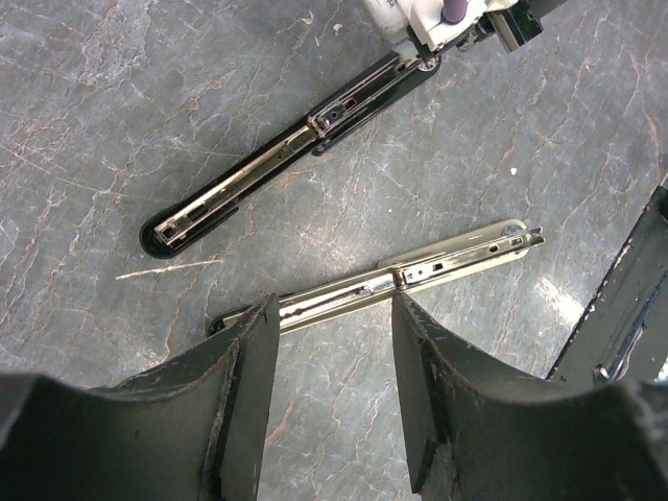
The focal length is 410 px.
Query: Is it the spot at pixel <216, 294> or the spot at pixel <471, 89> that's farther from the camera?
A. the spot at pixel <471, 89>
B. the spot at pixel <216, 294>
Result: A.
Query: what's the real distance the spot at pixel <599, 339> to the spot at pixel <216, 294>
A. 0.368 m
B. 0.663 m
C. 0.204 m
Result: A.
Query: So how far away from us is the spot at pixel <359, 464> in this picture?
A. 0.314 m
B. 0.728 m
C. 0.206 m
D. 0.478 m
Result: A.
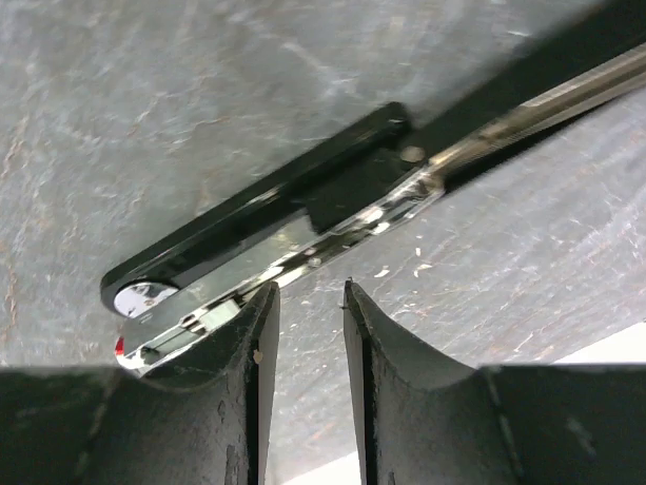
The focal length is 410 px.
Query: Is it the spot at pixel <385, 439> or the spot at pixel <280, 210> that's farther from the camera?
A. the spot at pixel <280, 210>
B. the spot at pixel <385, 439>
Result: A.
Query: what's the real distance the spot at pixel <280, 210> to the spot at pixel <189, 296>
A. 0.013 m
B. 0.028 m
C. 0.116 m
D. 0.056 m
Result: D.
Query: So how far away from us is the spot at pixel <470, 264> in this picture?
A. 0.244 m
B. 0.143 m
Result: A.
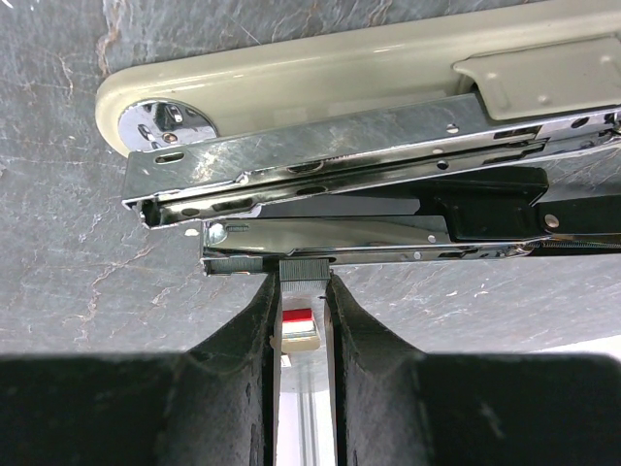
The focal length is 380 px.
Query: Is it the spot at pixel <423, 37> or the spot at pixel <475, 405> that's farther from the camera?
A. the spot at pixel <423, 37>
B. the spot at pixel <475, 405>
Result: A.
Query: what's the real distance the spot at pixel <423, 37> to the spot at pixel <262, 343>
A. 0.055 m
B. 0.084 m
Result: B.
Query: So how far away from us is the spot at pixel <258, 205> in this picture?
A. 0.062 m
B. 0.035 m
C. 0.110 m
Result: C.
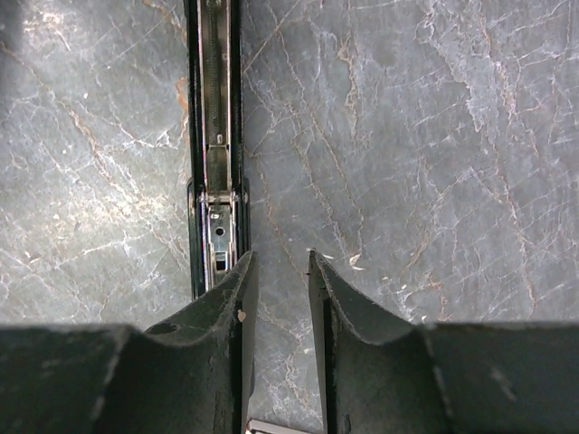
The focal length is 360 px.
Query: Is it the spot at pixel <489, 271> or the spot at pixel <71, 206> that's farther from the camera?
A. the spot at pixel <71, 206>
B. the spot at pixel <489, 271>
Result: B.
Query: what's the real distance the spot at pixel <298, 304> to the spot at pixel <71, 206>
A. 0.137 m
B. 0.200 m
C. 0.291 m
D. 0.094 m
Result: A.
Query: So how far away from us is the spot at pixel <482, 304> in this picture?
A. 0.449 m
B. 0.247 m
Result: B.
